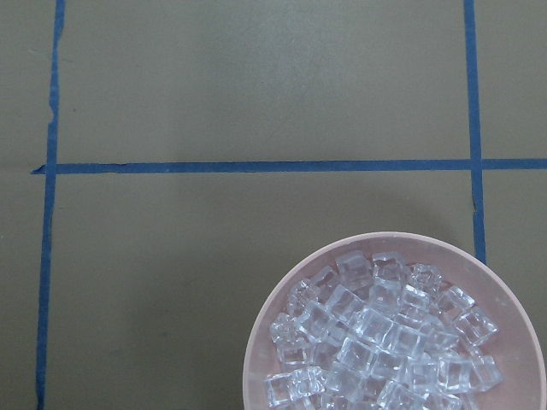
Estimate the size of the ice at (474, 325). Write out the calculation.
Actual span ≈ 2.5 cm
Opposite edges: (465, 314), (487, 340)
Span in pixels = sqrt((487 - 465)^2 + (340 - 314)^2) = 34 px
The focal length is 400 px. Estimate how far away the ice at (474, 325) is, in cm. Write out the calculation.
Distance from the camera = focal length * actual span / span in pixels = 400 * 2.5 / 34 = 29.4 cm
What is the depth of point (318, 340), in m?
0.309
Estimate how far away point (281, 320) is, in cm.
31.5
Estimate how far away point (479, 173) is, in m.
0.369
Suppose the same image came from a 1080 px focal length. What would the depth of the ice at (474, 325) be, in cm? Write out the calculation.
Distance from the camera = focal length * actual span / span in pixels = 1080 * 2.5 / 34 = 79.4 cm
